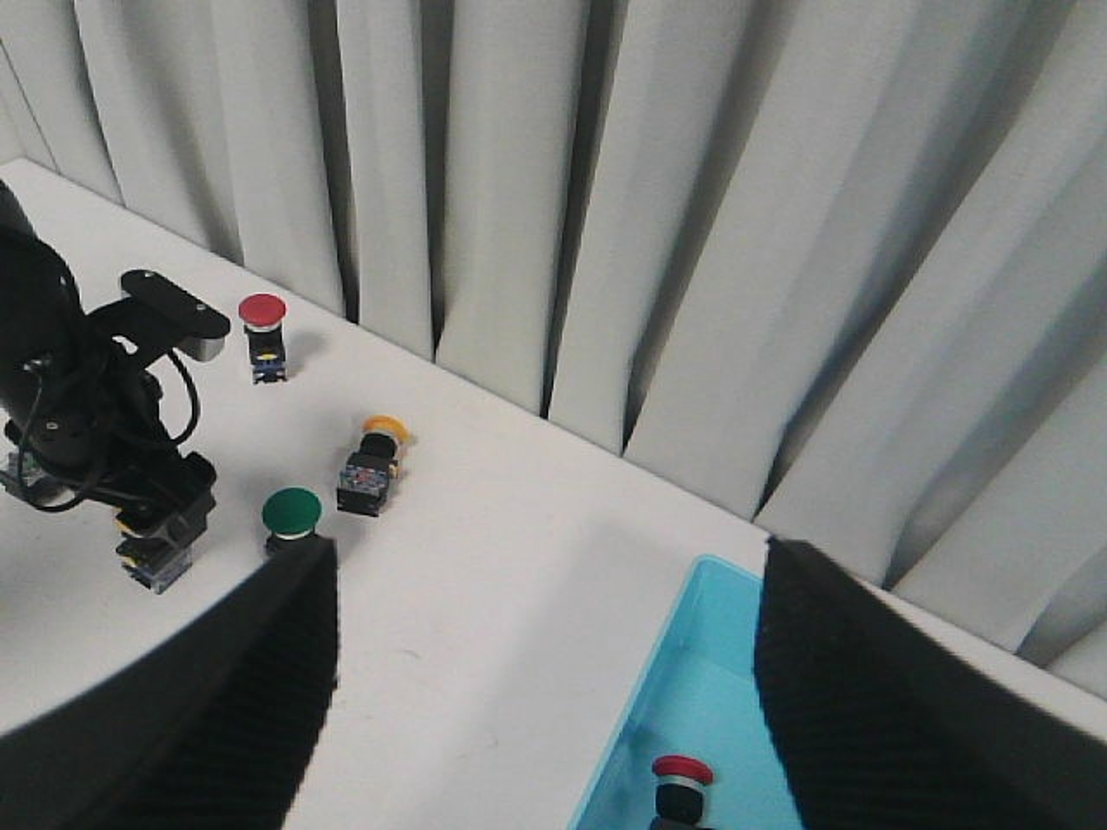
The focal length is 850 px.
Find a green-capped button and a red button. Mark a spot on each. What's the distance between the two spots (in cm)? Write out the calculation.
Green-capped button: pixel (289, 514), depth: about 58.3 cm
Red button: pixel (263, 310), depth: about 72.0 cm
Offset across the image: about 16.5 cm
Depth offset = 72.0 - 58.3 = 13.7 cm
Straight-line distance = sqrt(offset across the image^2 + depth offset^2) = sqrt(16.5^2 + 13.7^2) = 21.4 cm
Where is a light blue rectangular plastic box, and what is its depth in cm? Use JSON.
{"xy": [694, 704], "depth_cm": 59.8}
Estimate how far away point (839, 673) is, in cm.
8.9
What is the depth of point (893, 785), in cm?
7.7
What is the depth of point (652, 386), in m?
0.682
